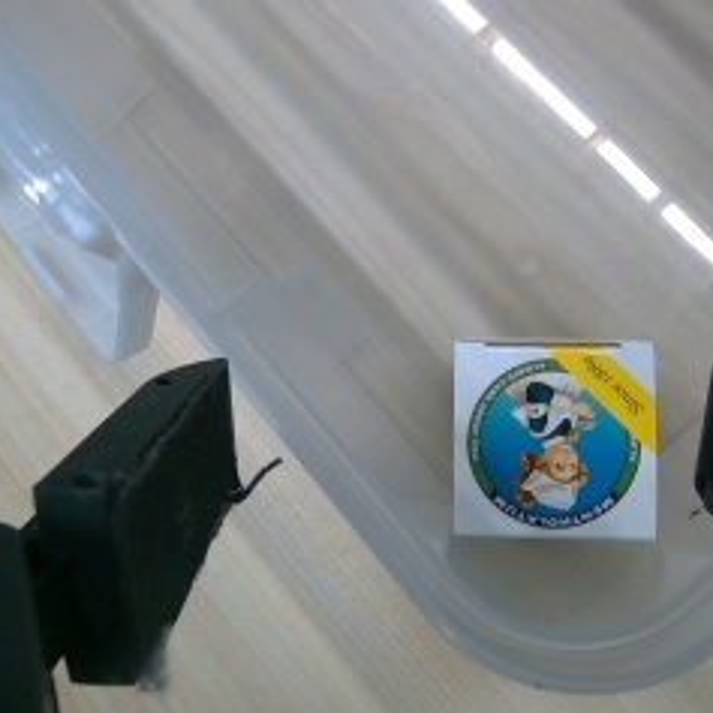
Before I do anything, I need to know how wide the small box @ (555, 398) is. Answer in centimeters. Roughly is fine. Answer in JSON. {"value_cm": 4}
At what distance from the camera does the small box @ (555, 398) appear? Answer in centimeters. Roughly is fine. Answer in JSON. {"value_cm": 15}
